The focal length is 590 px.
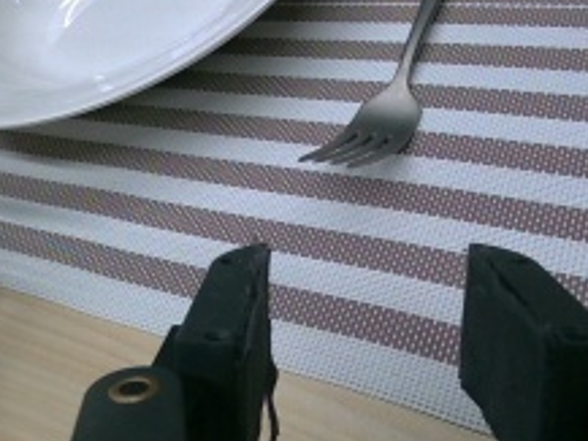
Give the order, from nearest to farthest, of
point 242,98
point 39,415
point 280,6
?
point 39,415, point 242,98, point 280,6

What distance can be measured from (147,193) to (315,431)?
4.53 inches

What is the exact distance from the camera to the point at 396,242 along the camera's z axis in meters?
0.180

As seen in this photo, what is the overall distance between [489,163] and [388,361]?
73mm

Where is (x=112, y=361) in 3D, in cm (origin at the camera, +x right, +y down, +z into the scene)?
(-5.7, 4.5, 18.6)

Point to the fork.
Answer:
(394,101)

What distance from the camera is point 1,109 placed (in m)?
0.230

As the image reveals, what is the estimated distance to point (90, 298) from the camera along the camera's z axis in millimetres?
203

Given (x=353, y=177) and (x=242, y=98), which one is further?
(x=242, y=98)

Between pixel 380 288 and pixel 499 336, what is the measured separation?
90 millimetres

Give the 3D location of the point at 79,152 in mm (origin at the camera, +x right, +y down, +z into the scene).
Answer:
(-89, -28, 252)

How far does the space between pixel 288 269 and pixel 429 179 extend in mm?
54

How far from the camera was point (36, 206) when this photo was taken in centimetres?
24.0

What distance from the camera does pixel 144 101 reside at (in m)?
0.260

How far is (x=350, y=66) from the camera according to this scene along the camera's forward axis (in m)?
0.234

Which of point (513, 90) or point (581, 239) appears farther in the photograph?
point (513, 90)

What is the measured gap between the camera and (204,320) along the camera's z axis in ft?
0.256

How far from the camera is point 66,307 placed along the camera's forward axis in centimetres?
20.5
